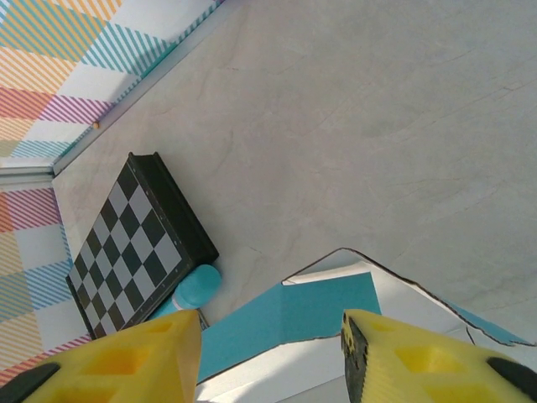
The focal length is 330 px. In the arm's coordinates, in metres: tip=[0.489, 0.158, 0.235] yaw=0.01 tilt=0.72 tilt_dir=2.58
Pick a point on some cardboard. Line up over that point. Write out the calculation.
Cardboard: at (274, 352)
Spot straight below the gripper: (335, 284)
Gap right in the picture ≈ -0.013 m
Gap up in the picture ≈ -0.021 m
Picture right, in the arm's axes = (cos(yaw), sin(yaw)) = (cos(0.01), sin(0.01)) = (1.000, 0.010)
Picture up, in the arm's axes = (-sin(yaw), cos(yaw)) = (-0.010, 1.000)
Move = gap right × picture right + gap up × picture up = -0.013 × (1.000, 0.010) + (-0.021) × (-0.010, 1.000) = (-0.013, -0.021) m
New position = tip + move = (0.489, 0.158) + (-0.013, -0.021) = (0.476, 0.137) m
Distance to move = √((-0.013)² + (-0.021)²) = 0.025 m
Already lined up (within 0.02 m)? 0.025 ≥ 0.02, so no
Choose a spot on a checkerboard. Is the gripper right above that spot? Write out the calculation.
Checkerboard: at (140, 247)
Spot straight below the gripper: (335, 284)
Gap right in the picture ≈ -0.357 m
Gap up in the picture ≈ -0.057 m, ignoring height (the point only appears above the landing spot because of the viewpoint)
Picture right, in the arm's axes = (cos(yaw), sin(yaw)) = (cos(0.01), sin(0.01)) = (1.000, 0.010)
Picture up, in the arm's axes = (-sin(yaw), cos(yaw)) = (-0.010, 1.000)
Move = gap right × picture right + gap up × picture up = -0.357 × (1.000, 0.010) + (-0.057) × (-0.010, 1.000) = (-0.356, -0.061) m
New position = tip + move = (0.489, 0.158) + (-0.356, -0.061) = (0.133, 0.097) m
Distance to move = √((-0.356)² + (-0.061)²) = 0.361 m
Lined up (within 0.02 m)? 0.361 ≥ 0.02, so no
